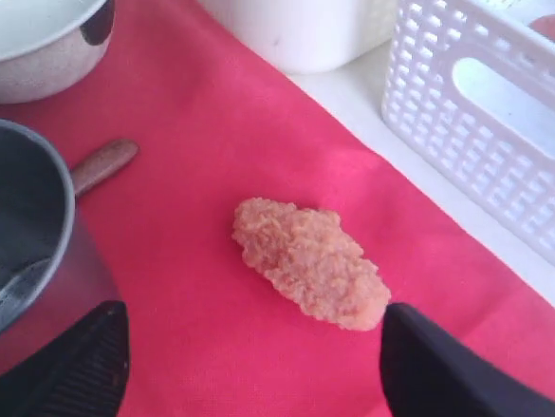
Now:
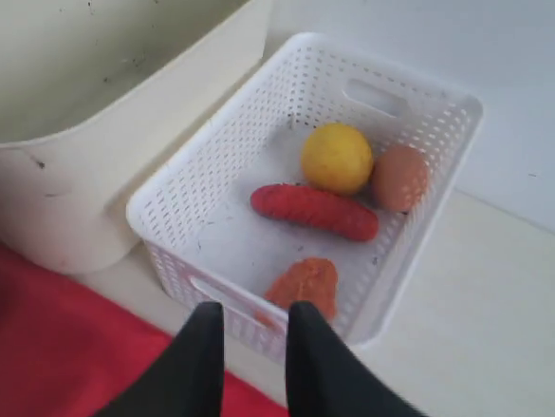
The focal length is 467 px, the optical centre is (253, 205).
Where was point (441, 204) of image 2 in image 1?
out of view
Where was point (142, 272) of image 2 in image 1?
[358, 89]
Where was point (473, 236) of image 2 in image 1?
out of view
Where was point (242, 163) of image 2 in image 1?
out of view
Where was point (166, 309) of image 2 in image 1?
[379, 136]
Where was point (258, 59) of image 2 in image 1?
out of view
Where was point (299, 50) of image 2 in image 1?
out of view
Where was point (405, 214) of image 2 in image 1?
out of view
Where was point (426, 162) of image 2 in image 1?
out of view
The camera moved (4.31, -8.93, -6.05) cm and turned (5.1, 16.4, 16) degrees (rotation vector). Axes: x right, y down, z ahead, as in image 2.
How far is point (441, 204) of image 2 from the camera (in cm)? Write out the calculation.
Same point in image 1: out of view, so can't triangulate
Estimated depth ≈ 26.4 cm
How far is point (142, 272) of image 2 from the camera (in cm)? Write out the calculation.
Same point in image 1: (358, 89)
Lens distortion: small
With the camera's turn undone = (358, 89) rotated by (-5.1, -16.4, -16) degrees = (194, 128)
Shift in y = 128 - 272 = -144 px
Pixels from centre = 128 - 205 = -77 px
Depth = (focal length × move down - pixels from centre × move ahead) / shift = (467 × (-8.93) - (-77) × (-6.05)) / (-144) = (-4170.31 - 465.85) / (-144) = -4636.16 / (-144) = 32.2 cm
